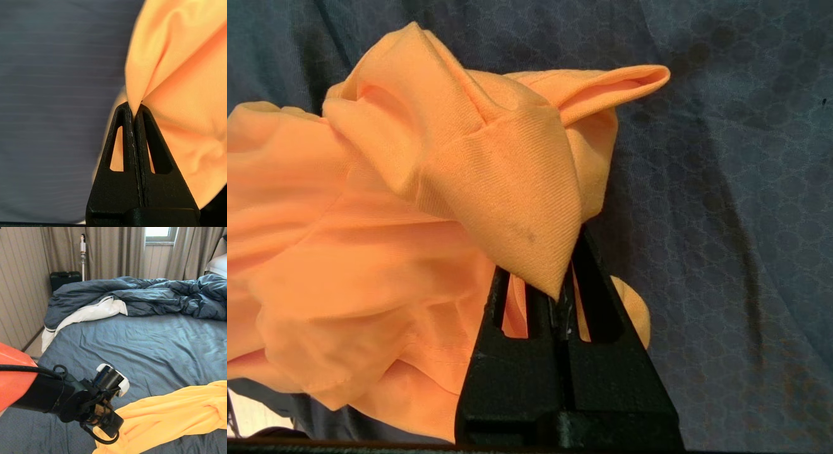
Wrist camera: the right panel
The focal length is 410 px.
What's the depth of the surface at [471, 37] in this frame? 201 millimetres
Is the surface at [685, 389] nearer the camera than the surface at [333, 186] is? nope
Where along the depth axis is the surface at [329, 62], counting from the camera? 230 millimetres
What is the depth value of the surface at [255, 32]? 239 millimetres
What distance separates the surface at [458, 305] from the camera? 175 millimetres
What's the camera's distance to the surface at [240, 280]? 191 millimetres
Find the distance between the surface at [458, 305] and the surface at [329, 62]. 164 millimetres
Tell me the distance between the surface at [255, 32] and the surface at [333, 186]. 148 millimetres
